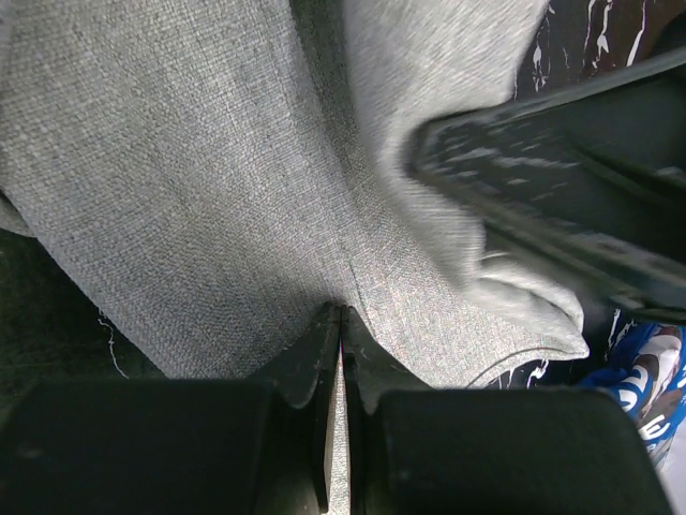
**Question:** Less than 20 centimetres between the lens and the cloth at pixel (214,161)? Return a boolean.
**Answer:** true

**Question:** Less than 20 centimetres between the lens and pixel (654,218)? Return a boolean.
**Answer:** true

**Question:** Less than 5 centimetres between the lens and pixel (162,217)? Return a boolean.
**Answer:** false

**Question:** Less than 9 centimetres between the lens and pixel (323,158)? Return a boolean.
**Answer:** false

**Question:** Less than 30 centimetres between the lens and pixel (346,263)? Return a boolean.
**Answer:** true

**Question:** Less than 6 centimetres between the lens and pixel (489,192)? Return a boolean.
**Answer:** false

